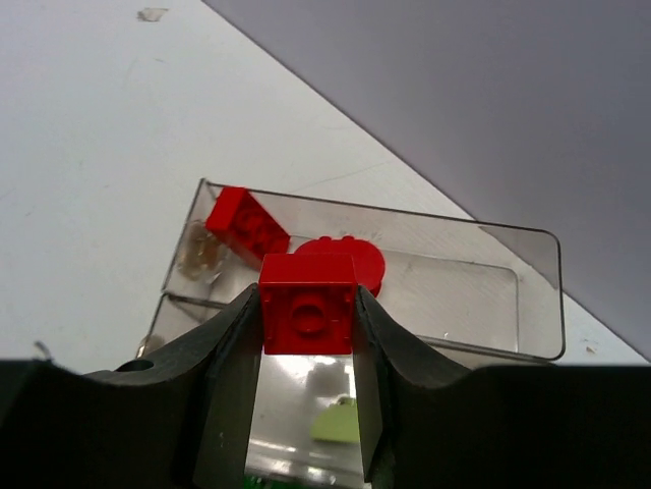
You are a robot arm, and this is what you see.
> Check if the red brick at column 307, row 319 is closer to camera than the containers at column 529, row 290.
Yes
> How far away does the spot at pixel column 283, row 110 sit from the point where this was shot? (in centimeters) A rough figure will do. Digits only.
36
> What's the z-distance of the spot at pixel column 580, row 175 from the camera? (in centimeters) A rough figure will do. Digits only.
22
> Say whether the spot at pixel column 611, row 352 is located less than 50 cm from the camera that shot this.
Yes
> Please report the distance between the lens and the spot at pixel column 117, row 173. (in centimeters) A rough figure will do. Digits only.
34
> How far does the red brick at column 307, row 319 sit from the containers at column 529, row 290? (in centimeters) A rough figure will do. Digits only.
21
